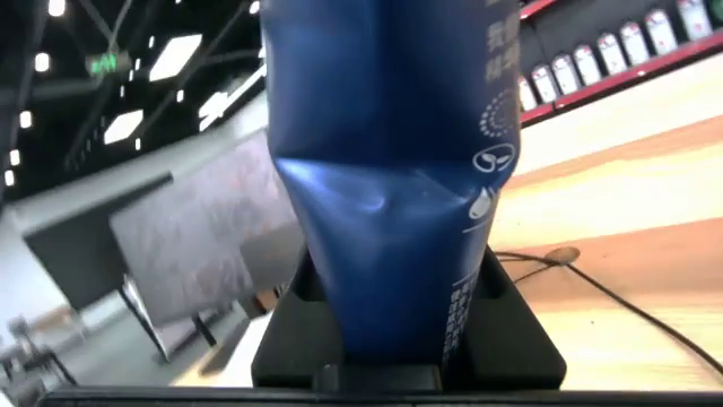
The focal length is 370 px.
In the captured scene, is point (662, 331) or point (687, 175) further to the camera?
point (687, 175)

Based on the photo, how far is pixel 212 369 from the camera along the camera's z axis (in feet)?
2.556

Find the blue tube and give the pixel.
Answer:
[394,158]

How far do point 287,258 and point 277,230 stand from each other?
0.189 feet

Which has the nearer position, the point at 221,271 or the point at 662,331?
the point at 662,331

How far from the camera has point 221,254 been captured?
0.774m

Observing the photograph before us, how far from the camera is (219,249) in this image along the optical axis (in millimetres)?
774

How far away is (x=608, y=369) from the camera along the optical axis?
0.331 metres

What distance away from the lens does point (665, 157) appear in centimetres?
43.2

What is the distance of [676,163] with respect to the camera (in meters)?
0.428

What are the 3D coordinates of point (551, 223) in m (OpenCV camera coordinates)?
(0.281, 0.033, 0.540)

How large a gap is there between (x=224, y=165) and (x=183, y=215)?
16.1cm

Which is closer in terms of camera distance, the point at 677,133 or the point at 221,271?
the point at 677,133

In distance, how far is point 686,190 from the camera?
0.434 m

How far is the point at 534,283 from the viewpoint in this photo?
0.493m

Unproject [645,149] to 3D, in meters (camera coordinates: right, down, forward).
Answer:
(0.341, -0.061, 0.439)

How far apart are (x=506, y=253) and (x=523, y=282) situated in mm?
79

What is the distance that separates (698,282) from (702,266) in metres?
0.025
